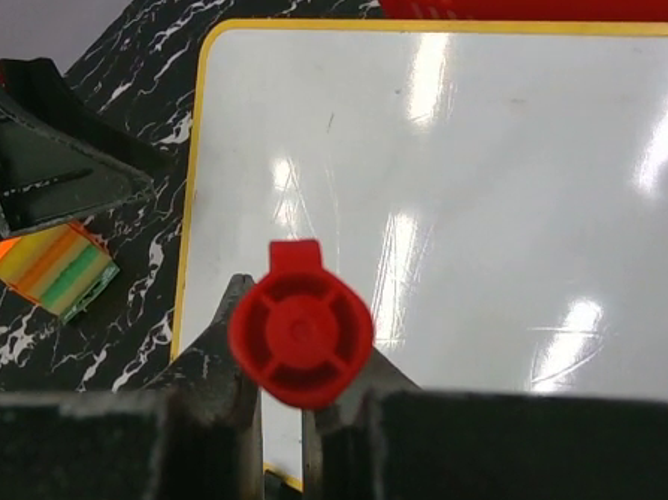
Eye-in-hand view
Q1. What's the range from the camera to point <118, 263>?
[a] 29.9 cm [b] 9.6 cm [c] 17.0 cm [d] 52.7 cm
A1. d

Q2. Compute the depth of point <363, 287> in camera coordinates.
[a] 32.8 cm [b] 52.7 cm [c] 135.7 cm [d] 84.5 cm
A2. a

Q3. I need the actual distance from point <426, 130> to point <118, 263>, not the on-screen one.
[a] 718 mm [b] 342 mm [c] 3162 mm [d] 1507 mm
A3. b

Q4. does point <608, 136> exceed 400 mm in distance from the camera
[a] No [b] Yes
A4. a

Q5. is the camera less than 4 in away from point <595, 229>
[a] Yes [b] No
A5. b

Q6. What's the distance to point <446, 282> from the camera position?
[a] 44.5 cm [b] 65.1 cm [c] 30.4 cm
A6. c

